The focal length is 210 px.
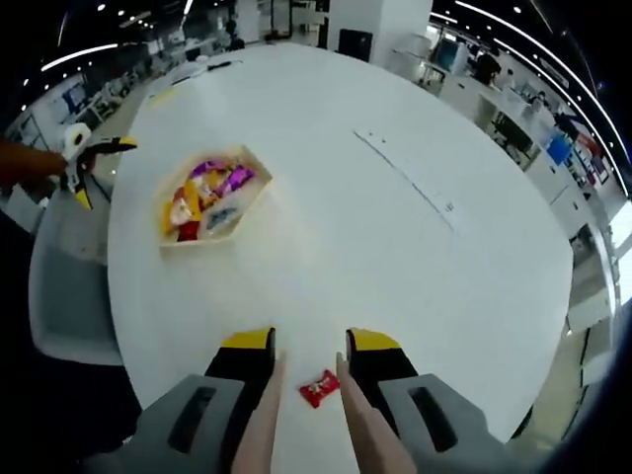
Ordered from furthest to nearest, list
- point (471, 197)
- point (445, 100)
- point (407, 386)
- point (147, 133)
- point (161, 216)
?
point (445, 100) > point (147, 133) > point (471, 197) > point (161, 216) > point (407, 386)

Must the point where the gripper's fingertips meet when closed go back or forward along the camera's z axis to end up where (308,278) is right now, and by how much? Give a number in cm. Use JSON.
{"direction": "forward", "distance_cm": 13.2}

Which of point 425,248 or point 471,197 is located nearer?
point 425,248

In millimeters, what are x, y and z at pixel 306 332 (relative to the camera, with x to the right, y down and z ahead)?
(-7, 109, 227)

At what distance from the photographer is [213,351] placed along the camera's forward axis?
0.208m

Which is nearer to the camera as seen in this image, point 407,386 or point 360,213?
point 407,386

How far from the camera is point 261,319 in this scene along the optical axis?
0.762 ft

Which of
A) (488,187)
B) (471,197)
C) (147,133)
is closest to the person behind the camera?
(471,197)

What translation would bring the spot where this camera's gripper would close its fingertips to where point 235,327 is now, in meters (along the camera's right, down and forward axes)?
(-0.104, 0.051, 0.098)

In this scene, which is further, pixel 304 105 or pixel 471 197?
pixel 304 105

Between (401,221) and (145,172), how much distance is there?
548mm

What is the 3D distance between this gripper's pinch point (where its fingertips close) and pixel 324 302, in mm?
120

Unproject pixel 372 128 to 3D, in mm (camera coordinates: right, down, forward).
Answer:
(143, -263, 436)

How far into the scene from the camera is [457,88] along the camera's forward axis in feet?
4.164

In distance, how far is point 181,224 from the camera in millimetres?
267

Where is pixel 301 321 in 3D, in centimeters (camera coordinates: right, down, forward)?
(-1.3, 9.7, 23.4)

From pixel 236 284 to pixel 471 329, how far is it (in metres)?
0.342

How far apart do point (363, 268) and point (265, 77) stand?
80.4 cm

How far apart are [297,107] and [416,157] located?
32.9cm

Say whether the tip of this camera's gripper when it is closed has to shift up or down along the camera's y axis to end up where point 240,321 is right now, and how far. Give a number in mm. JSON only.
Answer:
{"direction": "down", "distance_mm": 44}

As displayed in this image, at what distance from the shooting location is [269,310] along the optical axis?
23.8 centimetres

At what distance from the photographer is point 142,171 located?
0.360m

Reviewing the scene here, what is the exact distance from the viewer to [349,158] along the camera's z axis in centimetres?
37.5

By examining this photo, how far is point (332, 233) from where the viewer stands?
0.293 m

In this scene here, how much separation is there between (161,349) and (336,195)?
1.149 ft

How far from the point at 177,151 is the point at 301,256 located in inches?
15.63

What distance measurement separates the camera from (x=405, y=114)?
503 mm
